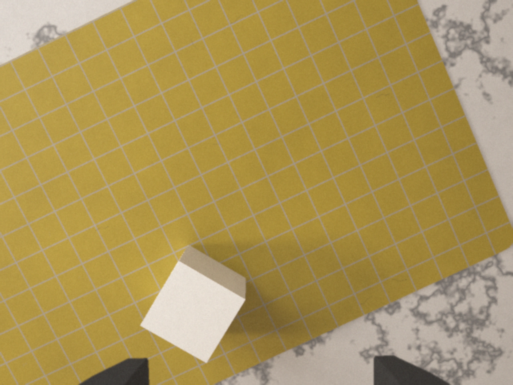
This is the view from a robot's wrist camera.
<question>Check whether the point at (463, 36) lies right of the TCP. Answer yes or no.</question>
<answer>Yes.</answer>
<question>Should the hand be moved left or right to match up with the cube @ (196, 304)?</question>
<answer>Left.</answer>
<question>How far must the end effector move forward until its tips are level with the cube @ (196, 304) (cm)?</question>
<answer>8.4 cm.</answer>
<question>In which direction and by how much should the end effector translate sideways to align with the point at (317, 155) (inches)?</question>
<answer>Right: 1.2 in.</answer>
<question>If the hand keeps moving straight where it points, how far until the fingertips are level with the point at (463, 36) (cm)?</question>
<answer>12.3 cm.</answer>
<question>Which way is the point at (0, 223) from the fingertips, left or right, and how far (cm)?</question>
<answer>Left: 13.7 cm.</answer>
